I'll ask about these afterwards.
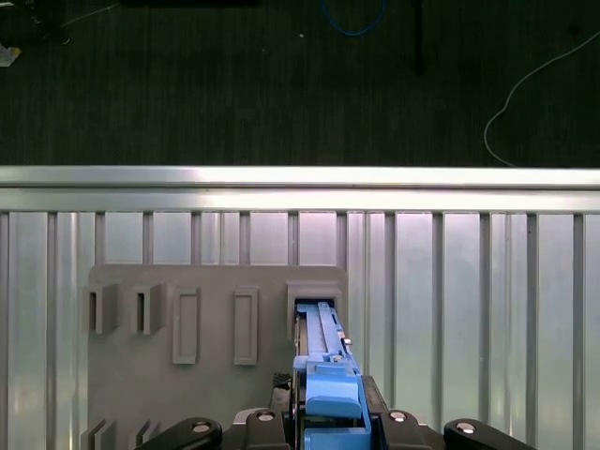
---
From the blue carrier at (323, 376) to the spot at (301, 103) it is 108.9 cm.
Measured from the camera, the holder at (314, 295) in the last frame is 26.4 cm away.
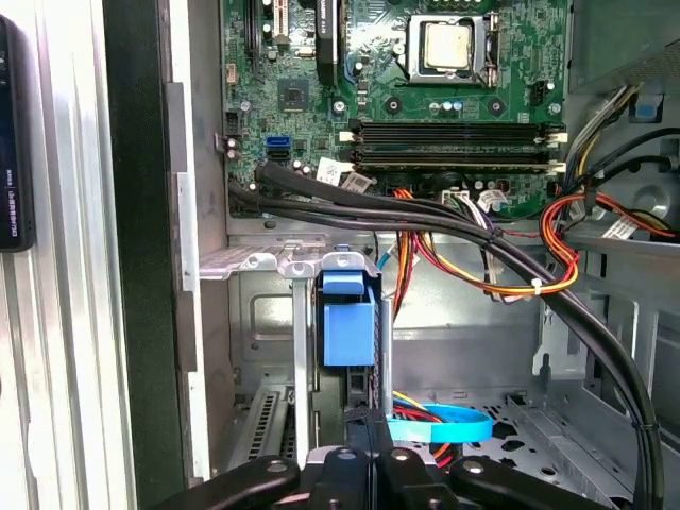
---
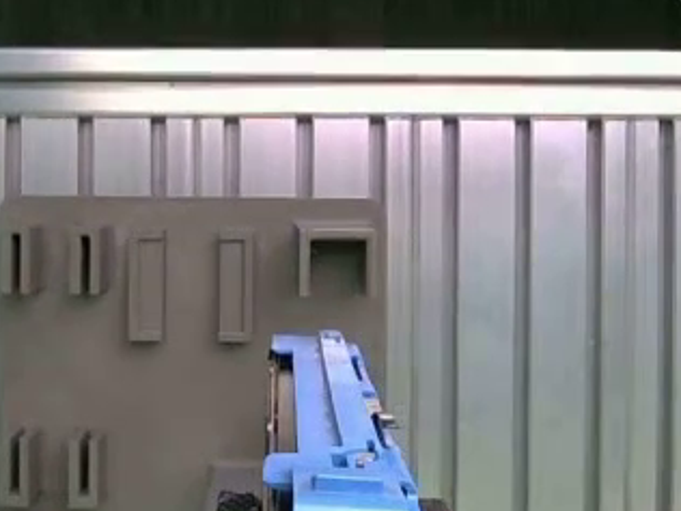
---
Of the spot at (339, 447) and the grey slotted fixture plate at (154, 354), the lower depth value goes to the spot at (339, 447).
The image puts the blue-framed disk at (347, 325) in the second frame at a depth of 17.3 cm.
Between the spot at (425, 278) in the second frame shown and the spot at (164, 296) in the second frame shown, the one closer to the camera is the spot at (164, 296) in the second frame shown.
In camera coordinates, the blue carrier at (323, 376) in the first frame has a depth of 12.9 cm.
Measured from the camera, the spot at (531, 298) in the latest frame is 48.0 cm away.
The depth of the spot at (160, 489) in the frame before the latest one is 16.0 cm.
